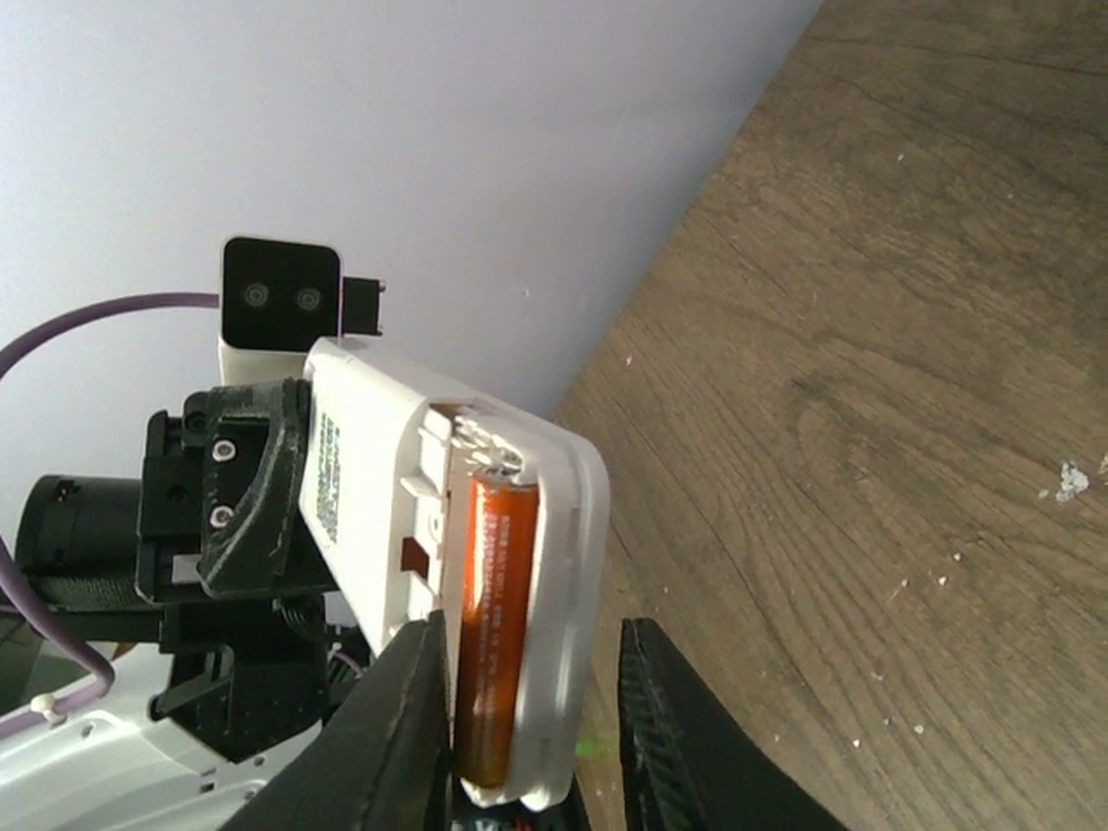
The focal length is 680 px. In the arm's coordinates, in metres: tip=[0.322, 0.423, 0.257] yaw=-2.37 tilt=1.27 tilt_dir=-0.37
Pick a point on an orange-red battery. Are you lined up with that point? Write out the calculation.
Orange-red battery: at (502, 506)
Where the gripper would land if it went straight down: (561, 659)
Error right in the image ≈ 0.015 m, after correcting for the viewing angle (in raw pixels, the point is left of the landing spot)
Error up in the image ≈ 0.012 m
Image right, in the arm's axes = (cos(yaw), sin(yaw)) = (cos(-2.37), sin(-2.37)) = (-0.717, -0.697)
Image up, in the arm's axes = (-sin(yaw), cos(yaw)) = (0.697, -0.717)
Move = error right × image right + error up × image up = 0.015 × (-0.717, -0.697) + 0.012 × (0.697, -0.717) = (-0.002, -0.019) m
Target = tip + move = (0.322, 0.423) + (-0.002, -0.019) = (0.320, 0.404) m
Distance to move = √((-0.002)² + (-0.019)²) = 0.019 m
Lined up (within 0.02 m)? 0.019 < 0.02, so yes
